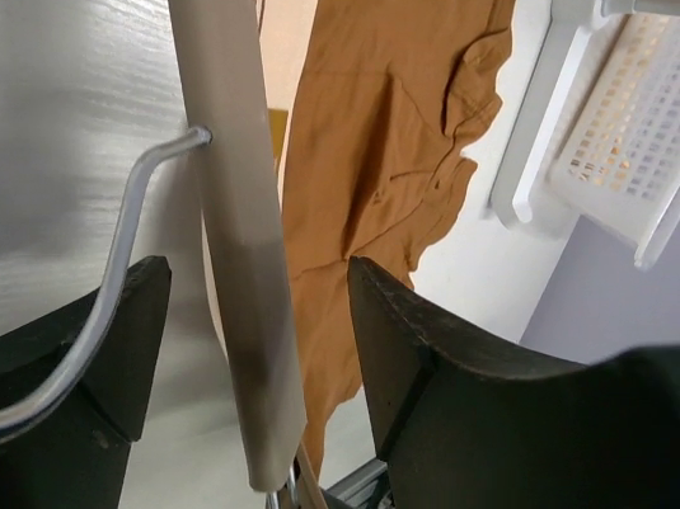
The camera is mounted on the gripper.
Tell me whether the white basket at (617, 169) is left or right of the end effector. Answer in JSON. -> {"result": "right"}
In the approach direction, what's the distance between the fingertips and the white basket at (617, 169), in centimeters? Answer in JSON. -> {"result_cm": 23.0}
